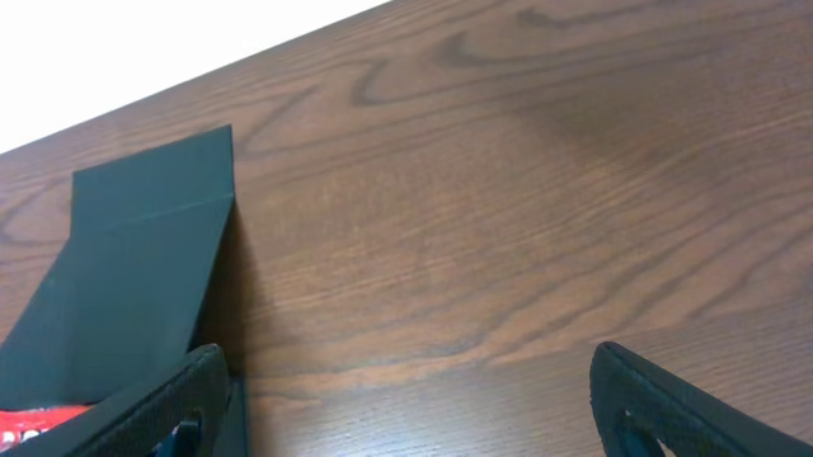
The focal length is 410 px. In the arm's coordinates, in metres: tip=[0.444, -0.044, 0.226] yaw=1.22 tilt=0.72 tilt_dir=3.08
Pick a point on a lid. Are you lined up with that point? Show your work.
Lid: pixel (128, 279)
Going straight down, the gripper lands at: (478, 347)
Gap right in the image ≈ -0.301 m
Gap up in the image ≈ 0.053 m
Image right, in the arm's axes = (cos(yaw), sin(yaw)) = (cos(1.22), sin(1.22)) = (0.344, 0.939)
Image up, in the arm's axes = (-sin(yaw), cos(yaw)) = (-0.939, 0.344)
Move = gap right · image right + gap up · image up = -0.301 · (0.344, 0.939) + 0.053 · (-0.939, 0.344) = (-0.153, -0.264) m
New position = tip + move = (0.444, -0.044) + (-0.153, -0.264) = (0.291, -0.308) m
Length of the move = √((-0.153)² + (-0.264)²) = 0.305 m
Lined up (within 0.02 m)? 0.305 ≥ 0.02, so no
